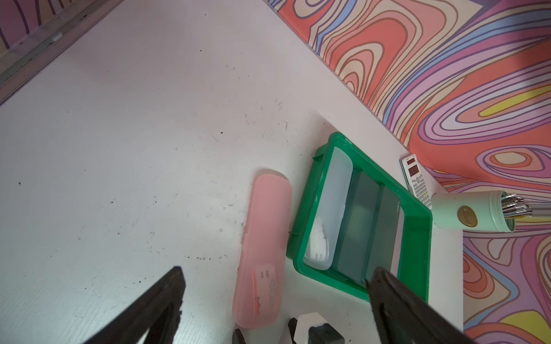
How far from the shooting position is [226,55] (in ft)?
1.152

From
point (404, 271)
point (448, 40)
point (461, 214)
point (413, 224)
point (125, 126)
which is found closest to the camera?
point (125, 126)

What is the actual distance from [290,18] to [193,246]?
1.632 feet

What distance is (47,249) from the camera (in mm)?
207

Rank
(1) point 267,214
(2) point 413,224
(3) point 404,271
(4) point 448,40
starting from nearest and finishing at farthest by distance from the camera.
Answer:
(1) point 267,214 < (4) point 448,40 < (3) point 404,271 < (2) point 413,224

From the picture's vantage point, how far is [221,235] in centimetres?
29.4

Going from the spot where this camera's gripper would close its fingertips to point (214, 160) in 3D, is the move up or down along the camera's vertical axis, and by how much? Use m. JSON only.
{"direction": "up", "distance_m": 0.062}

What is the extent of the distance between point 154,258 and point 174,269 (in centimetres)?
20.5

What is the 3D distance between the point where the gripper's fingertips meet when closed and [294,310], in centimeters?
29.7

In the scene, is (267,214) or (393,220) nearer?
(267,214)

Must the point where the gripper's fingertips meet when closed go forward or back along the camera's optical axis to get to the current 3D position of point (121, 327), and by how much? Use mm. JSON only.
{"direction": "back", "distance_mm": 35}

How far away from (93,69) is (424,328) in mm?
385

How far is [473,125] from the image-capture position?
50.6 cm

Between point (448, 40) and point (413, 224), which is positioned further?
point (413, 224)

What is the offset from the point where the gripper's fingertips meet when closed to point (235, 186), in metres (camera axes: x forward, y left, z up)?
(0.222, 0.067, 0.023)

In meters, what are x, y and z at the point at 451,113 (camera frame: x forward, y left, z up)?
(0.502, -0.457, 0.137)

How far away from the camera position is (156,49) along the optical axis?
0.295 m

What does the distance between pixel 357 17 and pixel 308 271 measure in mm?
481

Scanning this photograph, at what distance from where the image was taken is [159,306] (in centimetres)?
7.6

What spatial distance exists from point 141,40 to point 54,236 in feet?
0.863

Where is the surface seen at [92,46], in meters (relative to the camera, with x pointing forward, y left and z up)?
(0.257, 0.245, 0.153)

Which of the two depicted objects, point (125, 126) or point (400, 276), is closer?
point (125, 126)

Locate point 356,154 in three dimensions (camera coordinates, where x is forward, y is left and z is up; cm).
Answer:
(39.7, -16.6, 2.8)

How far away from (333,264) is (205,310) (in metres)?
0.214

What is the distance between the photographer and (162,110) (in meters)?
0.284

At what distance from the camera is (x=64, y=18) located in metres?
0.267

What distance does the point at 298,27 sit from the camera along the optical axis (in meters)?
0.466
